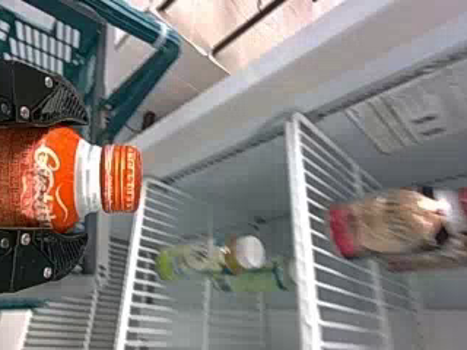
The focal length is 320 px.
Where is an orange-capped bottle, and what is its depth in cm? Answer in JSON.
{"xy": [12, 177], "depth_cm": 14.2}
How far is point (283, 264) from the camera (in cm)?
48.3
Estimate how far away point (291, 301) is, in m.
0.64
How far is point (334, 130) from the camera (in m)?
0.41
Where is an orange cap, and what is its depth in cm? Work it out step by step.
Pixel: (120, 161)
Edge pixels: (101, 178), (140, 178)
Apparent size = 140 - 101 = 39 px
Actual size ≈ 2.1 cm
Depth = focal length * actual size / apparent size = 320 * 2.1 / 39 = 17.2 cm
